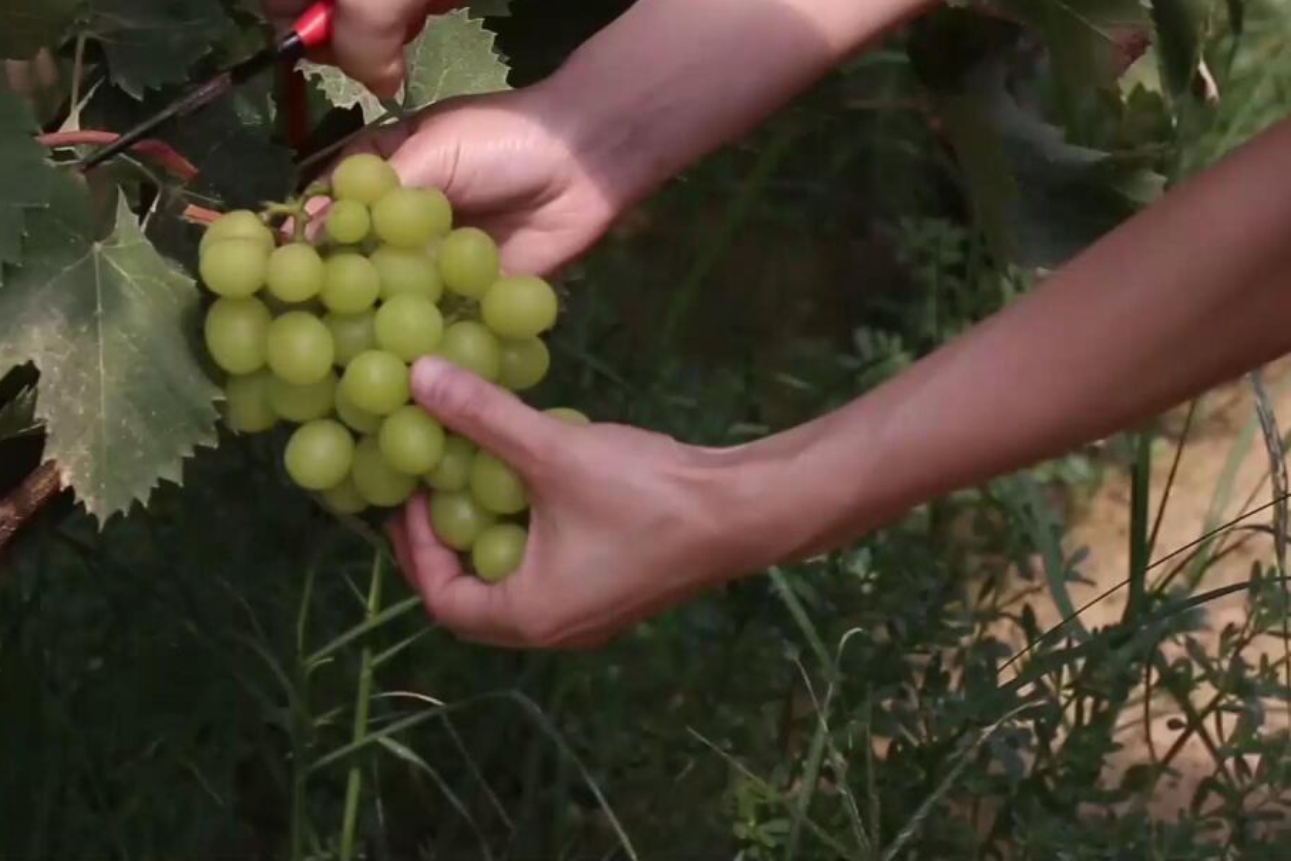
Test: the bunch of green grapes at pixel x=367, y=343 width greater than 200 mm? no
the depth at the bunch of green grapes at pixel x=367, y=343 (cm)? 97 cm
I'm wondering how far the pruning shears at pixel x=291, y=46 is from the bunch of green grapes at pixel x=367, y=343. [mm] 130 mm
